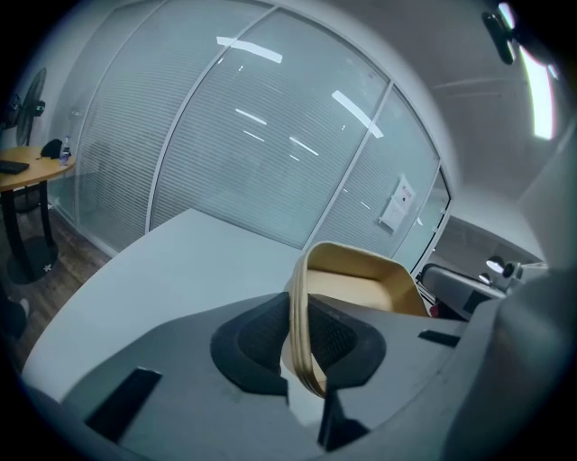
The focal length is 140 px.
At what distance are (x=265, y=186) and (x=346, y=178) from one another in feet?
1.811

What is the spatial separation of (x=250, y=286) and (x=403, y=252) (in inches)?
69.50

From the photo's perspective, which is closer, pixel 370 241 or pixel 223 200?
pixel 223 200

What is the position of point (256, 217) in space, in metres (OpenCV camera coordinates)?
(-0.220, -0.070, 0.840)

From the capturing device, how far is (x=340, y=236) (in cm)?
104.0

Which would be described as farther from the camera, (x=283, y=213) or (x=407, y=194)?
(x=407, y=194)

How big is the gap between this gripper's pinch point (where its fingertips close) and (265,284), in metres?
0.427

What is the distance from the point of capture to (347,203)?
0.945 metres

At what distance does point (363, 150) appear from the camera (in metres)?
0.820

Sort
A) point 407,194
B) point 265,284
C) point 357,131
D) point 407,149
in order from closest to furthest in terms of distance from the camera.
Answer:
point 265,284, point 357,131, point 407,149, point 407,194

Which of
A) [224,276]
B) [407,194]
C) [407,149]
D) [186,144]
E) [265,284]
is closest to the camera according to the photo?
[224,276]

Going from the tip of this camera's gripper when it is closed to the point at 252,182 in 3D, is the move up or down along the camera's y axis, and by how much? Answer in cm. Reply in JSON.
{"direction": "up", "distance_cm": 32.5}

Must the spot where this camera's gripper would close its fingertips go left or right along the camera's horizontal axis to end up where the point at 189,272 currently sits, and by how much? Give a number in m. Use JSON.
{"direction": "left", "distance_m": 0.329}

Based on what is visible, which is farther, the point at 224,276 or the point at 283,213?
the point at 283,213

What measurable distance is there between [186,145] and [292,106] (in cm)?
65.0

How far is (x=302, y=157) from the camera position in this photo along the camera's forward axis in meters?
0.763

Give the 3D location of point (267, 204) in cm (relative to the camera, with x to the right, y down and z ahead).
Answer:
(-14.9, -14.8, 82.7)

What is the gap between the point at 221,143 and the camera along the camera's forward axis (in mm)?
633

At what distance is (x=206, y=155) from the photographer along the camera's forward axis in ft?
2.086

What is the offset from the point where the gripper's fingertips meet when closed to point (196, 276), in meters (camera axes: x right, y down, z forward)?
(-0.304, 0.098, 0.249)

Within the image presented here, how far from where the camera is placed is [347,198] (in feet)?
3.051

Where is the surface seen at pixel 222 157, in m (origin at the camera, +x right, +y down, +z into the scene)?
(-0.388, -0.403, 0.663)

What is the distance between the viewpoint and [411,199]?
1.088 meters

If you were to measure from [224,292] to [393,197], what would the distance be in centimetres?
137.2

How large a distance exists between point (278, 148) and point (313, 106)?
0.351 meters

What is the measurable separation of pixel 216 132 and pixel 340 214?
958mm

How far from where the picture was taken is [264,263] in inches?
24.39
